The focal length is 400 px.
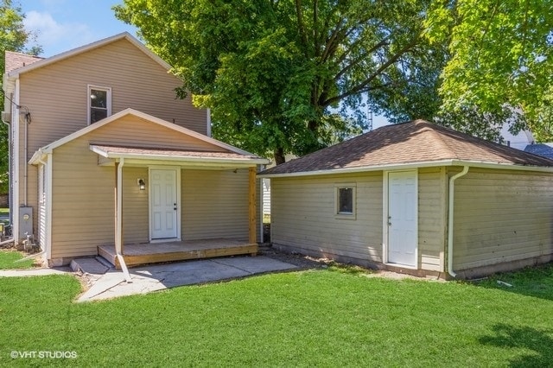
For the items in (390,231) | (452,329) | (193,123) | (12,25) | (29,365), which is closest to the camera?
(29,365)

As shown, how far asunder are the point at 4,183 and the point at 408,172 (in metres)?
31.1

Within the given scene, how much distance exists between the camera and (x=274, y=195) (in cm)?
1215

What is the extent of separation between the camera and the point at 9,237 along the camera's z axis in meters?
13.3

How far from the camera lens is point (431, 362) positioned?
13.6ft

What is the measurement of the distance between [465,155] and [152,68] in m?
10.3

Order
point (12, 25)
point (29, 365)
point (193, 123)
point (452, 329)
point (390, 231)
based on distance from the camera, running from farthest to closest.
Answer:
point (12, 25), point (193, 123), point (390, 231), point (452, 329), point (29, 365)

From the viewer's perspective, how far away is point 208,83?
13.4 meters

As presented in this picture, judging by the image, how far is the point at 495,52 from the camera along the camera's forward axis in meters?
9.28

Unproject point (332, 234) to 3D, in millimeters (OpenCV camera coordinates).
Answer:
(1387, 1258, 10039)

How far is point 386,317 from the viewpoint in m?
5.49

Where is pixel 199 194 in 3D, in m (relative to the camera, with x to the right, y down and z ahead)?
(-2.22, 0.31, 11.56)

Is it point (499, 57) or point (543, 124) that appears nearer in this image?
point (499, 57)

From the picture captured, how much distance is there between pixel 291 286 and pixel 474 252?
3870mm

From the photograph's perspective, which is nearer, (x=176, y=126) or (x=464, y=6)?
(x=464, y=6)

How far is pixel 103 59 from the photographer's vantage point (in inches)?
498

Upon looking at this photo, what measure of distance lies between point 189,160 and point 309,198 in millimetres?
3378

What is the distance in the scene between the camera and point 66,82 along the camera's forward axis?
1203cm

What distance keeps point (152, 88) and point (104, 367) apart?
36.6 feet

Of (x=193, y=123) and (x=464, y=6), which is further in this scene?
(x=193, y=123)

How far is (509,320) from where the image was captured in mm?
5379

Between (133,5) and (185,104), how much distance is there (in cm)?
449

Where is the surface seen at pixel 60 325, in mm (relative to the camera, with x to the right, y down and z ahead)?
(-2751, 1796, 5129)
